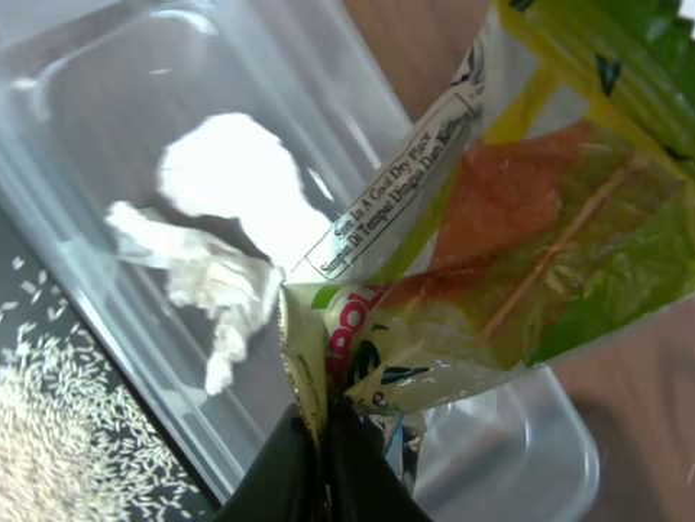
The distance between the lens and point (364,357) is 10.8cm.
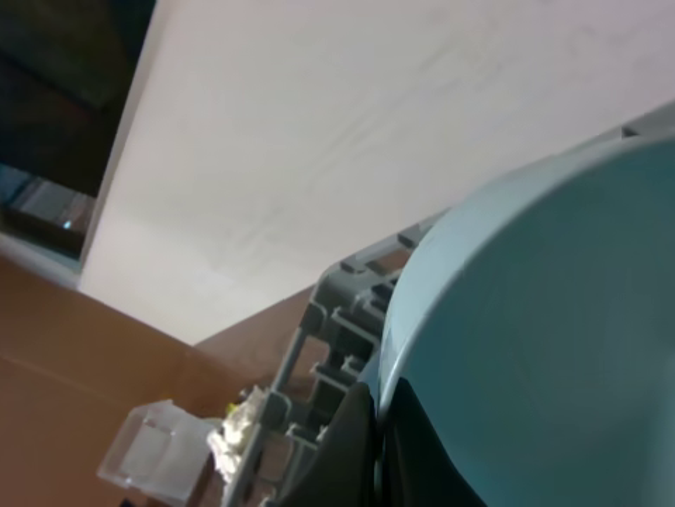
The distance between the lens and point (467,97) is 39.1cm.
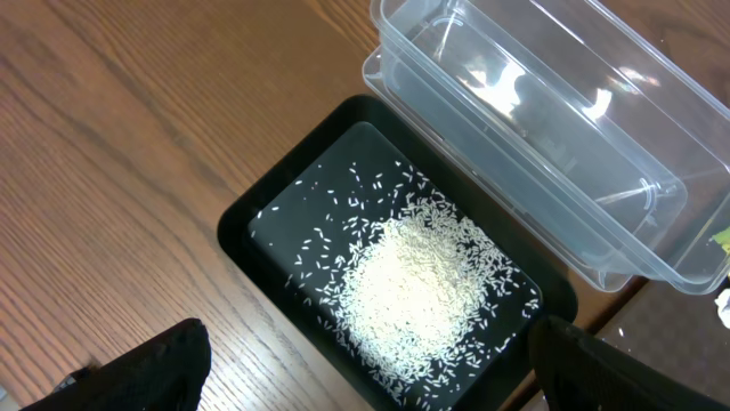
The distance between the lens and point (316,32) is 37.6cm.
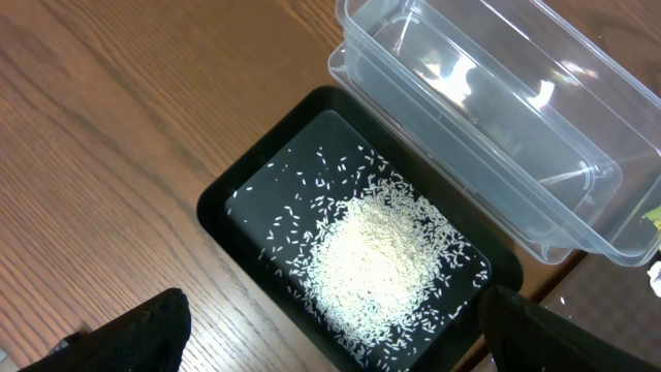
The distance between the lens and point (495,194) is 32.2cm.
